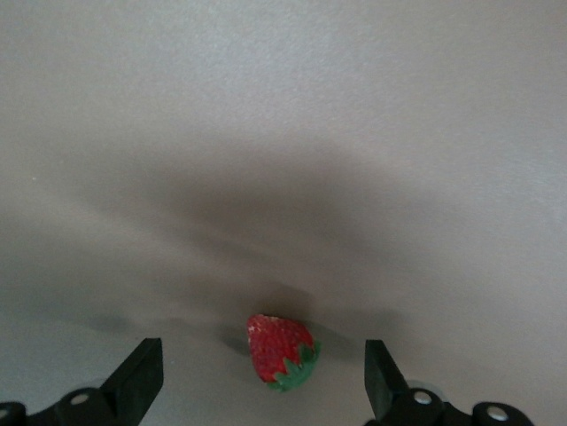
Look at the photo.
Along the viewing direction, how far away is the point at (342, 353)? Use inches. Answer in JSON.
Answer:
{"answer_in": 6.8}
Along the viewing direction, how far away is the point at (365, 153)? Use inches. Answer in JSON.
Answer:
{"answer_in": 5.7}
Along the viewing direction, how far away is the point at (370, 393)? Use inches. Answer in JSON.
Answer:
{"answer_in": 5.5}
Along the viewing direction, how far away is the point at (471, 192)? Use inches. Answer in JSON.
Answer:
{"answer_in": 6.0}
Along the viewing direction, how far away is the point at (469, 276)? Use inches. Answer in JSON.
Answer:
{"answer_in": 6.5}
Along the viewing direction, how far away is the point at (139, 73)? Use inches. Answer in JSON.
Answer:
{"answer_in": 5.2}
